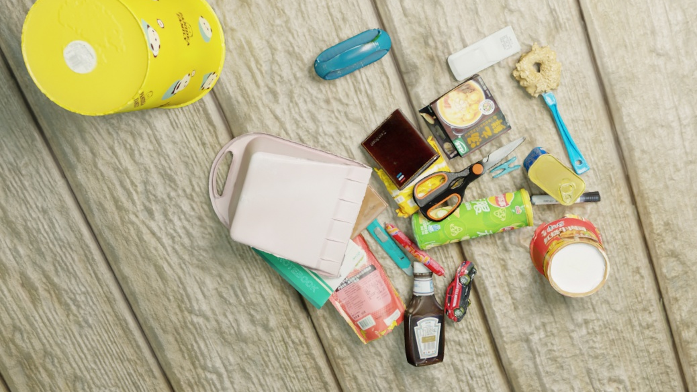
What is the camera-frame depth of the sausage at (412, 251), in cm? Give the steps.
Opposite edges: (385, 224), (444, 276)
True size across the view ≈ 14.7 cm
Size in the image = √((444 - 385)² + (276 - 224)²) = 79 px
Focal length ≈ 620 px
Distance = focal length · true size / size in the image = 620 · 14.7 / 79 = 115.4 cm
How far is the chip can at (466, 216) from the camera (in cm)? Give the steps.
Opposite edges: (412, 232), (532, 206)
True size across the view ≈ 22.5 cm
Size in the image = √((532 - 412)² + (232 - 206)²) = 123 px
Distance = focal length · true size / size in the image = 620 · 22.5 / 123 = 113.4 cm
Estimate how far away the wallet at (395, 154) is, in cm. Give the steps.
Opposite edges: (378, 125), (421, 174)
True size across the view ≈ 11.6 cm
Size in the image = √((421 - 378)² + (174 - 125)²) = 65 px
Distance = focal length · true size / size in the image = 620 · 11.6 / 65 = 110.6 cm
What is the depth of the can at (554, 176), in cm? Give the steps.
Opposite edges: (526, 156), (579, 196)
True size across the view ≈ 11.8 cm
Size in the image = √((579 - 526)² + (196 - 156)²) = 66 px
Distance = focal length · true size / size in the image = 620 · 11.8 / 66 = 110.8 cm
